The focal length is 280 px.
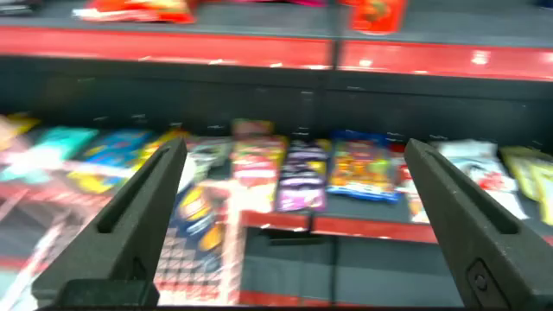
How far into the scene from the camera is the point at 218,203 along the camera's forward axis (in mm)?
459

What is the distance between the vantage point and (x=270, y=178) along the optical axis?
716 mm

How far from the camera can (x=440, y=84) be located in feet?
2.36

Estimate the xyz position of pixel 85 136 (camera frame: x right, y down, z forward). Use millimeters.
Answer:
(-582, -82, 848)

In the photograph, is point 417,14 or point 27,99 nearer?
point 417,14

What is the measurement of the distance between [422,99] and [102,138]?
94.0cm

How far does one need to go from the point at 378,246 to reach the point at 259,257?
43.9 centimetres

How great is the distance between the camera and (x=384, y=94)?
2.481 ft

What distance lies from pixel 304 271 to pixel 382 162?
48.1 cm

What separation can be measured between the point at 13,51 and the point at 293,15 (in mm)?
461

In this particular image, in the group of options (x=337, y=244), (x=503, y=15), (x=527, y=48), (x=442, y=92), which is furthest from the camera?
(x=337, y=244)

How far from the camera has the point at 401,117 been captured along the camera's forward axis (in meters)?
0.80

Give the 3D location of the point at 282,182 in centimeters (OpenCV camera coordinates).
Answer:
(1.6, 5.1, 72.3)

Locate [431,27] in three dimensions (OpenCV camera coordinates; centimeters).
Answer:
(23.2, -20.4, 41.7)

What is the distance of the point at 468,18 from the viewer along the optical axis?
1.484 feet

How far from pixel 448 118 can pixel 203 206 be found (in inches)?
28.94

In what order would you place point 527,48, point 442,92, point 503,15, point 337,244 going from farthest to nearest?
1. point 337,244
2. point 442,92
3. point 503,15
4. point 527,48

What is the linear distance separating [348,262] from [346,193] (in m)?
0.43

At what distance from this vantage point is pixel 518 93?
28.50 inches

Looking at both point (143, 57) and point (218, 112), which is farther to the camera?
point (218, 112)

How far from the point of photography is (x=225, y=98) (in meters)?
0.80

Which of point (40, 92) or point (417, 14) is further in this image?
point (40, 92)

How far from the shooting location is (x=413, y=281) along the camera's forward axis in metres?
0.97
